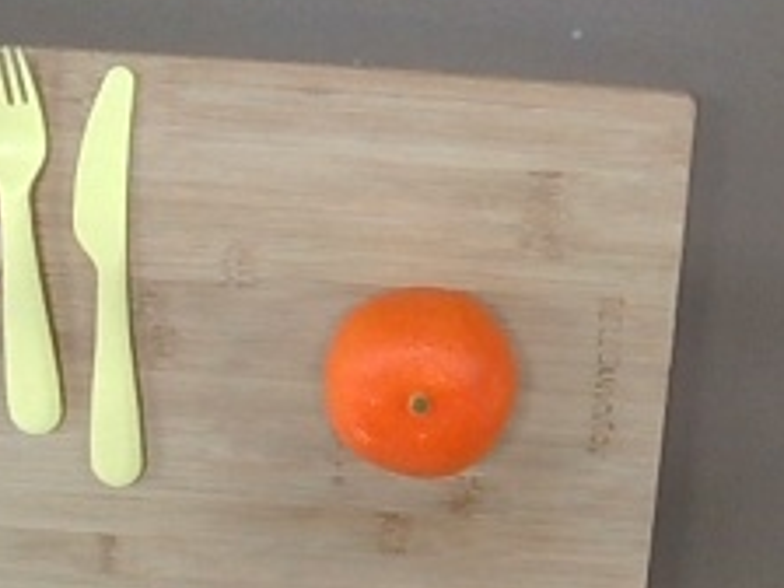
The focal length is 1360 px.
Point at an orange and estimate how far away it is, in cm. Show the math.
Position in the image: (421, 376)
Opposite edges: (327, 381), (516, 381)
Size in the image = 516 - 327 = 189 px
Actual size: about 7.2 cm
Distance from the camera = focal length * actual size / size in the image = 1360 * 7.2 / 189 = 51.8 cm
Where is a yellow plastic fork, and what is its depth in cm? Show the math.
Position in the image: (12, 113)
Opposite edges: (5, 51), (42, 430)
Size in the image = sqrt((42 - 5)^2 + (430 - 51)^2) = 381 px
Actual size: about 15.7 cm
Distance from the camera = focal length * actual size / size in the image = 1360 * 15.7 / 381 = 56.0 cm
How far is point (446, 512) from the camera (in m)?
0.582
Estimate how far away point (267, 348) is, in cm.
56.6
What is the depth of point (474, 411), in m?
0.514
